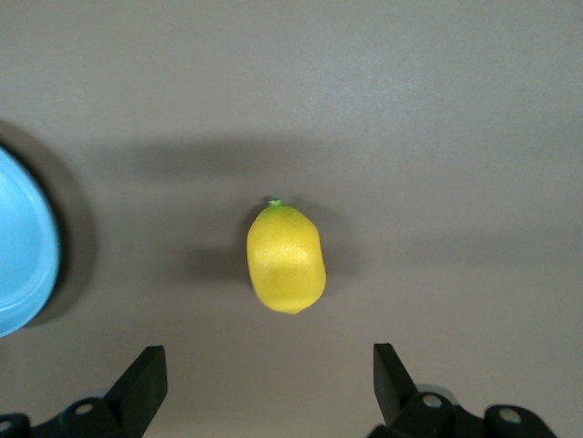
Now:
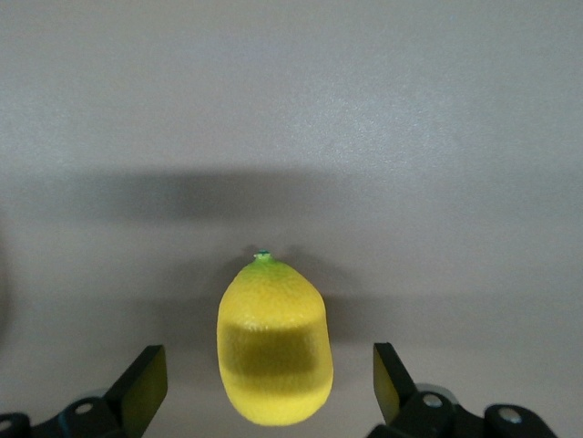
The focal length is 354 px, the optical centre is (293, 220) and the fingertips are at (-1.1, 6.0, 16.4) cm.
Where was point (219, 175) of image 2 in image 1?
[232, 142]
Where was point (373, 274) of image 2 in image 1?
[365, 218]
